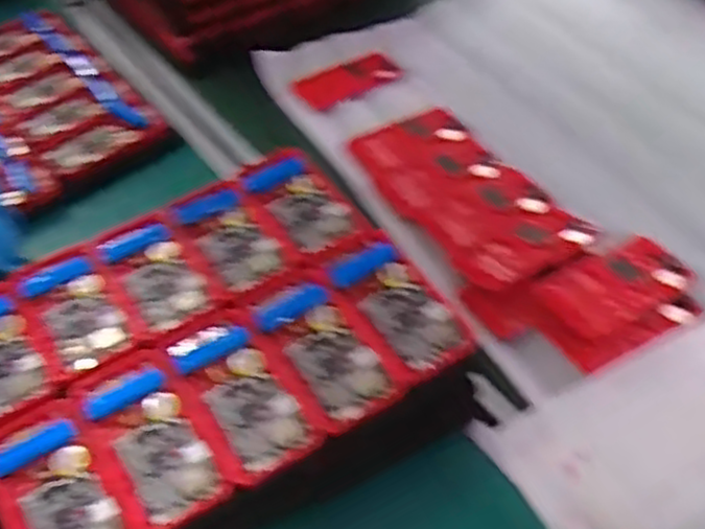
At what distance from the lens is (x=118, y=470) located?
0.489 m

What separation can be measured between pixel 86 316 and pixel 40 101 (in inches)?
14.64

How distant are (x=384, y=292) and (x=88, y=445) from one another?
0.225m

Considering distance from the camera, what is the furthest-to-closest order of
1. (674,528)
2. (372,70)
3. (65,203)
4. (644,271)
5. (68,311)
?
(372,70) → (65,203) → (644,271) → (68,311) → (674,528)

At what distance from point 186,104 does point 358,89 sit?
0.699 ft

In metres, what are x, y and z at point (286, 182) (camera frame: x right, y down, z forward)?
(-0.053, -0.066, 0.645)

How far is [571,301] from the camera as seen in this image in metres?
0.619

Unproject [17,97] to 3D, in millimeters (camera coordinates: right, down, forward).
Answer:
(-360, -179, 839)

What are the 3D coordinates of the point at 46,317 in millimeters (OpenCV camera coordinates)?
(-220, 38, 563)

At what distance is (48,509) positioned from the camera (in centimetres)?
47.4

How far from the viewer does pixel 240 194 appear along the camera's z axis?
638 millimetres

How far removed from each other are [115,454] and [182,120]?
52.1 cm

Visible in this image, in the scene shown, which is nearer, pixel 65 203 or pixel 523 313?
pixel 523 313

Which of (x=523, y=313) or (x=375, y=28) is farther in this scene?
(x=375, y=28)

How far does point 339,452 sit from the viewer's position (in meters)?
0.515

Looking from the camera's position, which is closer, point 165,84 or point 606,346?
point 606,346

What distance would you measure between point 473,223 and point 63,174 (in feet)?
1.297

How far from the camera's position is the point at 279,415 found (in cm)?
51.2

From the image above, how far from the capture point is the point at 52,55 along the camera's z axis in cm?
89.6

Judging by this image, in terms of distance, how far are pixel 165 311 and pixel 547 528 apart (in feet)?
0.965

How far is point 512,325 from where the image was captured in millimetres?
618

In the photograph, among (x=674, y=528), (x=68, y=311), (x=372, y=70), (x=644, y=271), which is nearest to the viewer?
(x=674, y=528)

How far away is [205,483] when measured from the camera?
1.582 feet
